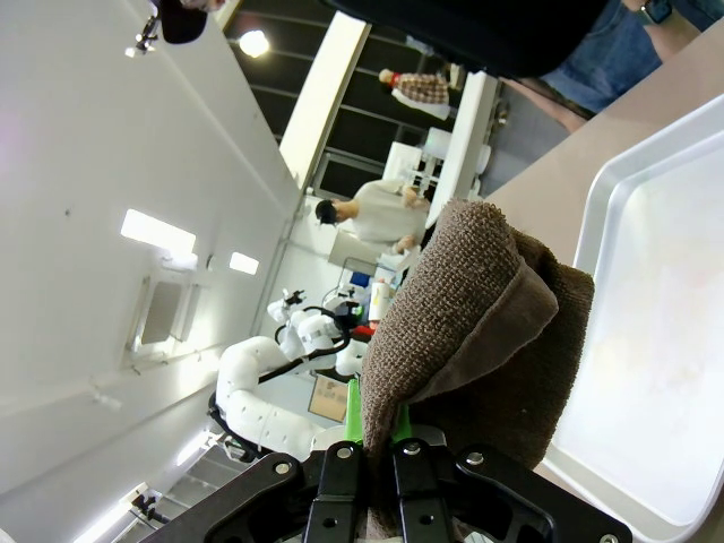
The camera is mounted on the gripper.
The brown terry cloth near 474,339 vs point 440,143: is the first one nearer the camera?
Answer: Yes.
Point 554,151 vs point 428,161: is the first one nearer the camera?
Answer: Yes.
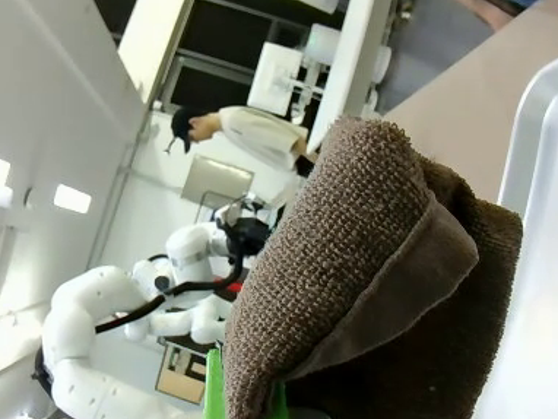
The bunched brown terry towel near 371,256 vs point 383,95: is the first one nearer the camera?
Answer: Yes.
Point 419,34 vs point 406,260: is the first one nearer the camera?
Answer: No.
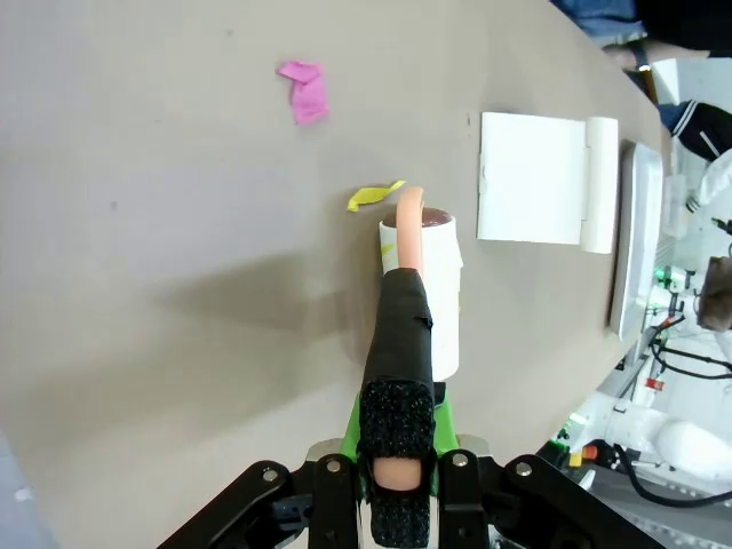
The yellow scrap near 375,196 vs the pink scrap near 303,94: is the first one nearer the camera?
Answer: No.
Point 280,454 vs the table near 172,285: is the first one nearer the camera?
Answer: No.
